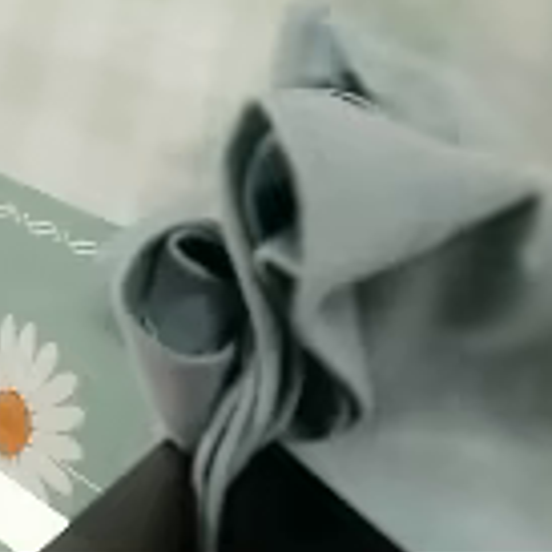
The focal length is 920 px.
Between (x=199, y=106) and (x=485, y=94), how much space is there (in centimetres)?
14.9

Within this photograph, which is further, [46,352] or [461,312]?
[46,352]

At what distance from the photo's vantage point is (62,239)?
51.8cm

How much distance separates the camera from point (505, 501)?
1.189ft

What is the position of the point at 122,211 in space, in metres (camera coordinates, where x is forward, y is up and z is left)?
(0.492, 0.035, 0.082)

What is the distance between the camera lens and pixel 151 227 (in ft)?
1.575

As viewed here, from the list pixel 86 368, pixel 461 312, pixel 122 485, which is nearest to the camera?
pixel 122 485

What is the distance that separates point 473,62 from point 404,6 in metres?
0.043

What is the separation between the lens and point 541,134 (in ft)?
1.201

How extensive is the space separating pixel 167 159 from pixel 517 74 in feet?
0.601

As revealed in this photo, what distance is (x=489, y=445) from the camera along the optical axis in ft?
1.204

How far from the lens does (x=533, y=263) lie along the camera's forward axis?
35.1cm

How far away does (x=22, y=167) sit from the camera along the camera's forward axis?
0.539 m

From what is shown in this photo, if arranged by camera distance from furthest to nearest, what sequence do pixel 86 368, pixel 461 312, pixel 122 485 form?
1. pixel 86 368
2. pixel 461 312
3. pixel 122 485

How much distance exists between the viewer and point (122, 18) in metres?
0.496

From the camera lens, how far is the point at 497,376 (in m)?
0.365

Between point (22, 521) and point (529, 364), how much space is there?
31.8 cm

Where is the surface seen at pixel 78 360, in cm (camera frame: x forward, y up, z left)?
(50.8, -4.7, 11.0)

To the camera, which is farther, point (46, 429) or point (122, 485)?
point (46, 429)

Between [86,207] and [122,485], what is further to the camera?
[86,207]

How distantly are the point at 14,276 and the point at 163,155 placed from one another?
13.3 centimetres

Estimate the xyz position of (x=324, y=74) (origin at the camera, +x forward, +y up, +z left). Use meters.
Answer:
(0.422, 0.092, -0.022)

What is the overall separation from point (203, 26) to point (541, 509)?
10.85 inches
